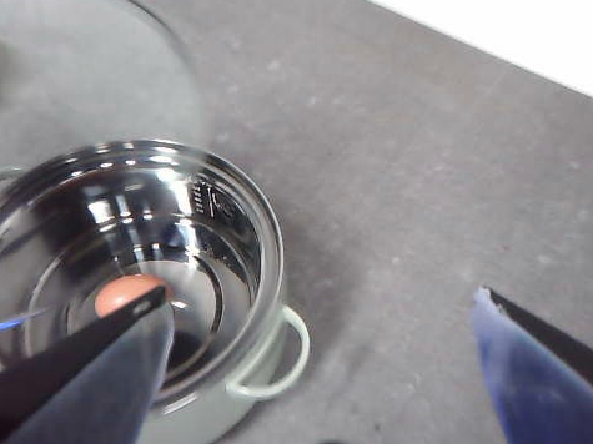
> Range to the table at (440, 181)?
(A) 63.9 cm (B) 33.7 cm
(A) 63.9 cm
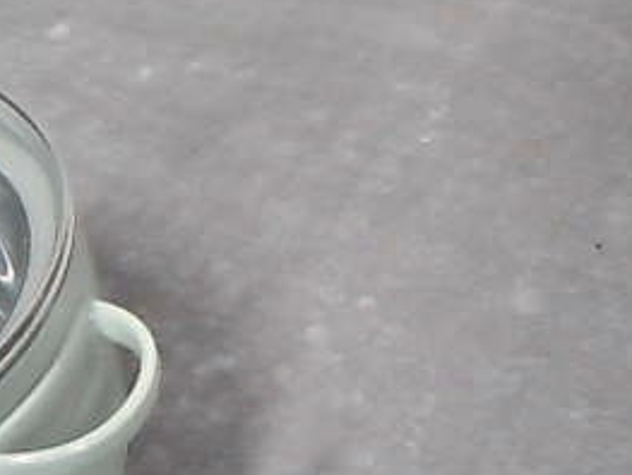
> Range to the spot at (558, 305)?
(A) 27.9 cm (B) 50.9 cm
(B) 50.9 cm
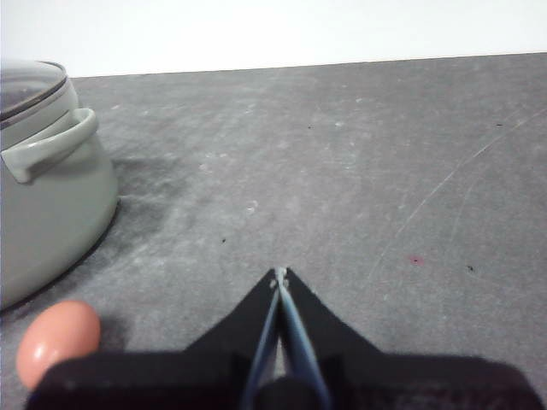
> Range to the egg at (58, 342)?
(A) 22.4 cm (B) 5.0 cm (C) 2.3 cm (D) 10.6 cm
(A) 22.4 cm
